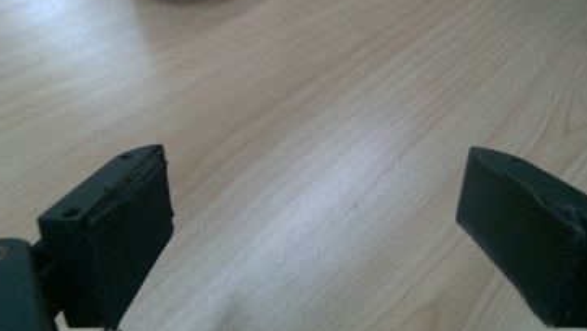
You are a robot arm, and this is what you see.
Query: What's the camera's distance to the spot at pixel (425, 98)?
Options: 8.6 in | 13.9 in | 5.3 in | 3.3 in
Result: 8.6 in
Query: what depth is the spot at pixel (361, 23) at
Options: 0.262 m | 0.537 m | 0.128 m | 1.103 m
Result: 0.262 m
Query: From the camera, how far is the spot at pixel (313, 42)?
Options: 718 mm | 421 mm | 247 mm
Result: 247 mm
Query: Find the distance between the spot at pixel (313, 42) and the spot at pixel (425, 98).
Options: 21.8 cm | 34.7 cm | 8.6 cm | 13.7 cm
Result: 8.6 cm
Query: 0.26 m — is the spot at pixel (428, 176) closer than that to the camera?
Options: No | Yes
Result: Yes
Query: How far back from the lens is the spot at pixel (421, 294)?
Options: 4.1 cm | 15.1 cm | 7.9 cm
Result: 15.1 cm
